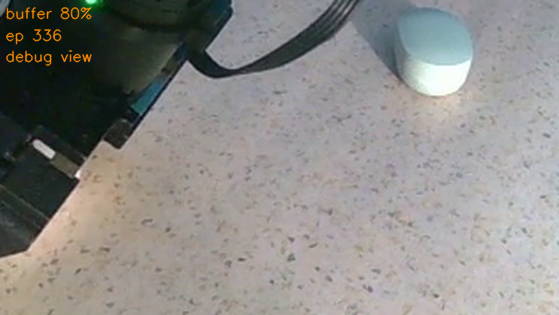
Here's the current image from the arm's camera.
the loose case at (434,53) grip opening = 4.3 centimetres.
